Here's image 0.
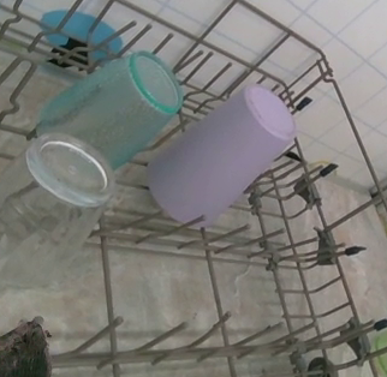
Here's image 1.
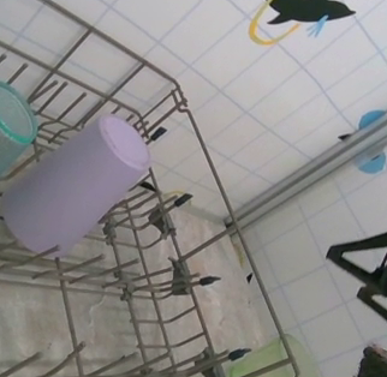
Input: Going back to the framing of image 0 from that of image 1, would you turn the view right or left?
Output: left
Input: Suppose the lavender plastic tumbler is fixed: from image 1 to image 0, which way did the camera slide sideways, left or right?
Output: left
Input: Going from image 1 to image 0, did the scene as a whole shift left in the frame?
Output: no
